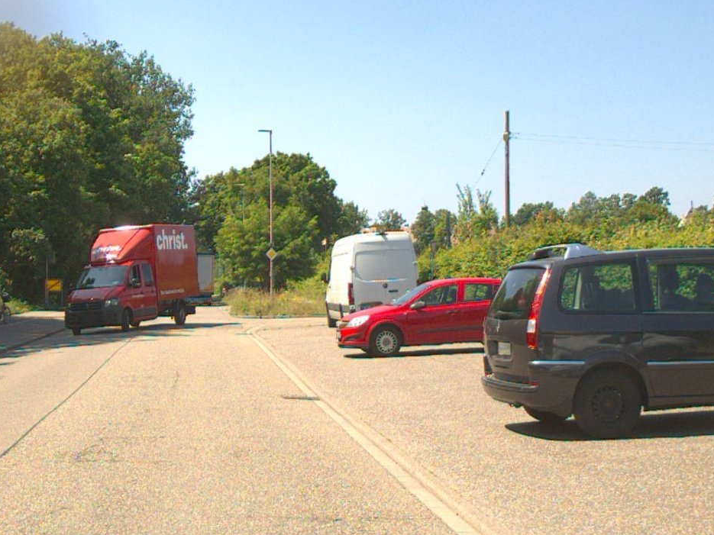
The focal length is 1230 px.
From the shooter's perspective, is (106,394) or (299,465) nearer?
(299,465)

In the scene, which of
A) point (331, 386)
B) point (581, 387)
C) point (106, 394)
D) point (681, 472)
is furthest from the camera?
point (331, 386)

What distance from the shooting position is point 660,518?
8.06 meters

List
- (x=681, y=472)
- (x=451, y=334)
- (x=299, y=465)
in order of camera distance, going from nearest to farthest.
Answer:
(x=681, y=472)
(x=299, y=465)
(x=451, y=334)

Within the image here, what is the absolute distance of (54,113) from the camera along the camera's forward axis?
75.4m

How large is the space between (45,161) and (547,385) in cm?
6617

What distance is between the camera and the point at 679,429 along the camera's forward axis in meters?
12.4

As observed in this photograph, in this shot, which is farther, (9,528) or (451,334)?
(451,334)

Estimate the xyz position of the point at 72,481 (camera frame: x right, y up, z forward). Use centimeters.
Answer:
(-222, -160, 948)

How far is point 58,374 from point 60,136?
54.5m

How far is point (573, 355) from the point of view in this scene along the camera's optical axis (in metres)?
12.1

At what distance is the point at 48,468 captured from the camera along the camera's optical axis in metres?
10.2

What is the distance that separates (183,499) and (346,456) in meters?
2.79

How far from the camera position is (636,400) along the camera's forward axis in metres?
12.2

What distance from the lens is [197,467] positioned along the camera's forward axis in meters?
10.4

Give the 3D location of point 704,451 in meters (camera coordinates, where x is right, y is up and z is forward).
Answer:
(2.94, -1.50, 10.87)

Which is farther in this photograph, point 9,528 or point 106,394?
point 106,394

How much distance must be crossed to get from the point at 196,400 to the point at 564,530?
29.9 feet

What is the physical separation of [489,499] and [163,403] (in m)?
7.60

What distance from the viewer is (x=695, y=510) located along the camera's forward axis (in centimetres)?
826

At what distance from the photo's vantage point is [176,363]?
911 inches

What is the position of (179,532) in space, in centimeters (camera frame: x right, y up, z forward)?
(-110, -156, 756)

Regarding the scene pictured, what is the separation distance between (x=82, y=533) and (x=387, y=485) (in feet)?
9.58
